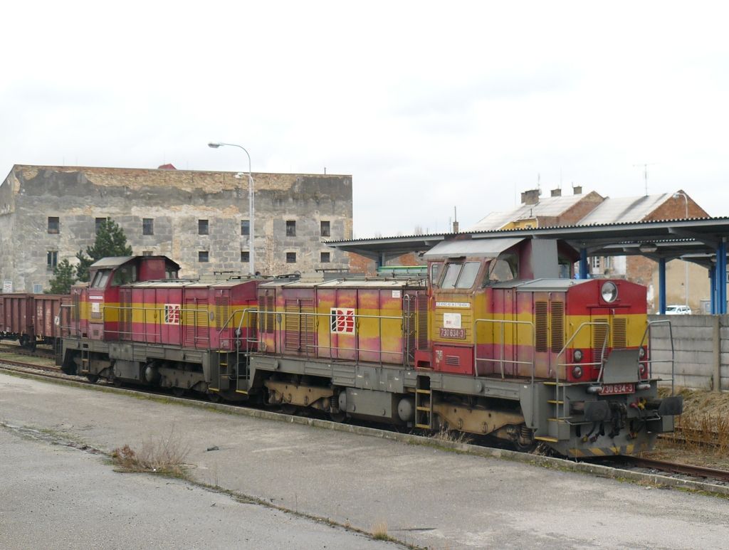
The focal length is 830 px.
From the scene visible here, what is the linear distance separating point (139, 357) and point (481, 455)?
420 inches

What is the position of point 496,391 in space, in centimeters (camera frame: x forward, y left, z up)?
(1119, -178, -157)

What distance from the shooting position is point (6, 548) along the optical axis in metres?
6.86

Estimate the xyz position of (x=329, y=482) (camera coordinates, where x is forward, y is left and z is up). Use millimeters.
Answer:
(9359, 397, -2336)

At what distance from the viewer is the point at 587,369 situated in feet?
35.9

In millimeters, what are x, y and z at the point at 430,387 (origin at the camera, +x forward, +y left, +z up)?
(12305, -976, -1668)

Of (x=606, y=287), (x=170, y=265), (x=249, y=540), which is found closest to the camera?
(x=249, y=540)

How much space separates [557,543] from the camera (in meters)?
6.98

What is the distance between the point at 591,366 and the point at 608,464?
1328mm

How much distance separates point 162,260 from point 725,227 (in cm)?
1333

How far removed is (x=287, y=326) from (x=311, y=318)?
780mm

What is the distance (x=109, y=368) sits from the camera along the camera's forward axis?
20.7 metres

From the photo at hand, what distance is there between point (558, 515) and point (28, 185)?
4314 cm

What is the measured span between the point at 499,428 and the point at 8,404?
9785 millimetres

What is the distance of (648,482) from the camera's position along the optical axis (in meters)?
9.30

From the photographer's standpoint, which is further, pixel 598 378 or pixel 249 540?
pixel 598 378

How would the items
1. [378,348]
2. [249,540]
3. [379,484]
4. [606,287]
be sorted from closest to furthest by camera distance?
[249,540] < [379,484] < [606,287] < [378,348]

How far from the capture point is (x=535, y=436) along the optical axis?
35.0ft

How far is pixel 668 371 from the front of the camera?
57.8ft

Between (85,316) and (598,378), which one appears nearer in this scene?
(598,378)

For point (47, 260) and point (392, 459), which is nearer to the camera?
point (392, 459)

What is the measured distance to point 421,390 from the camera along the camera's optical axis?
1252 centimetres

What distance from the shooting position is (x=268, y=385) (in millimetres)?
15961
